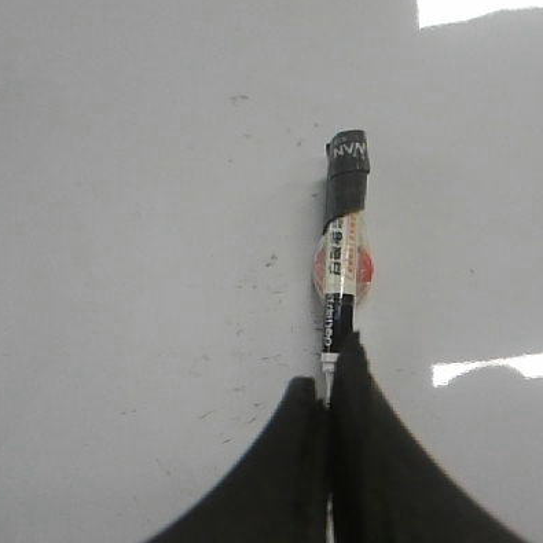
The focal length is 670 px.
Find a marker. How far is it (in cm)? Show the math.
Position in the image: (344, 267)
Edges: (315, 268), (371, 268)
Apparent size = 371 − 315 = 56 px
True size ≈ 2.8 cm
Depth = focal length × true size / apparent size = 670 × 2.8 / 56 = 33.5 cm
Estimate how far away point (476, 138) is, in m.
0.35
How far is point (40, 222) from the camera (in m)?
0.36
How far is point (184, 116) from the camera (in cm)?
36.8
